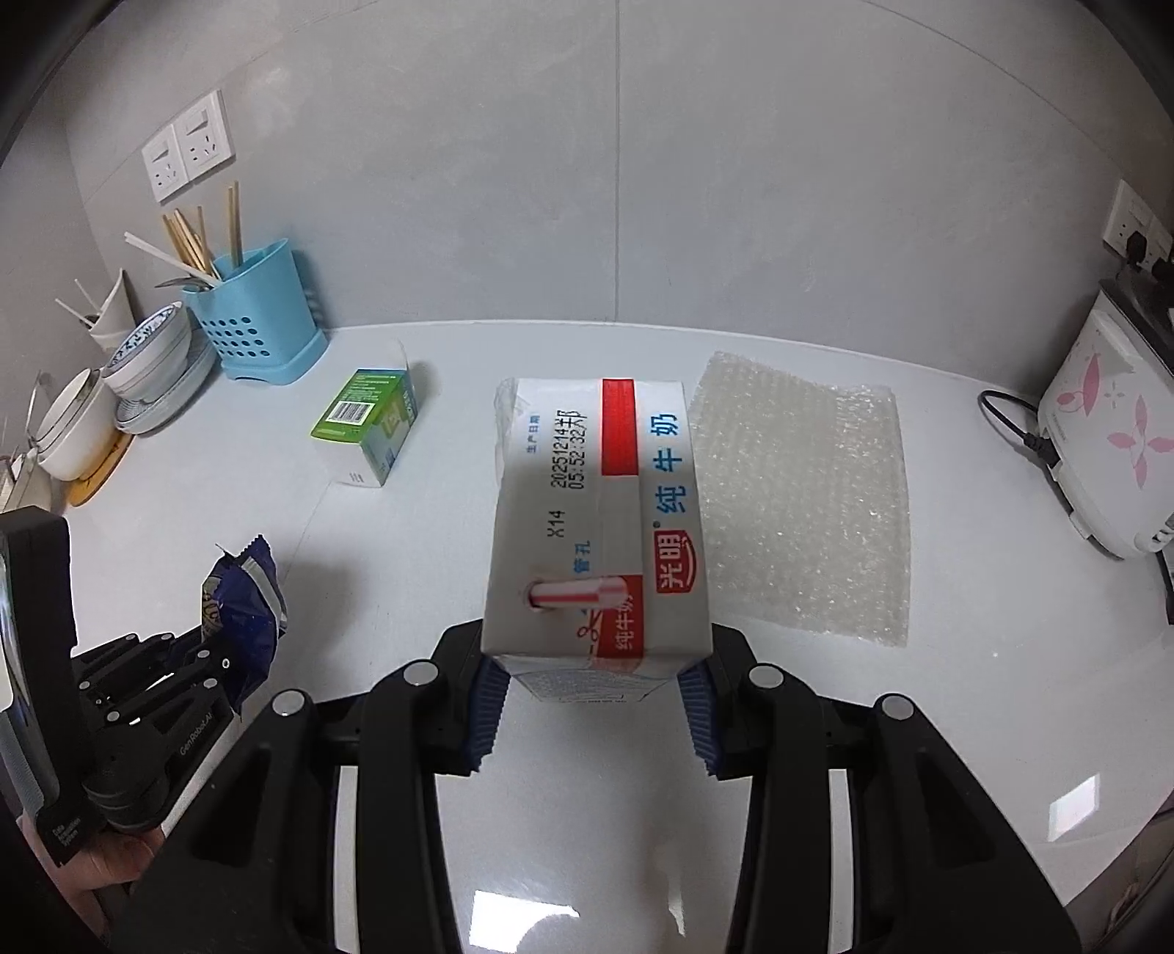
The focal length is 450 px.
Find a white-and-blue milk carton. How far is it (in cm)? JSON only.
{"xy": [593, 514], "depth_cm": 8.1}
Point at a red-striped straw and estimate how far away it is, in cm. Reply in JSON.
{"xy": [577, 592], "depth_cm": 7.3}
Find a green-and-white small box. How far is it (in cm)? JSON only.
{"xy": [370, 425], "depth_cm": 26.7}
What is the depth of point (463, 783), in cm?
18.0
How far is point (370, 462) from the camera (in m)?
0.273
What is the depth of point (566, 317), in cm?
40.5
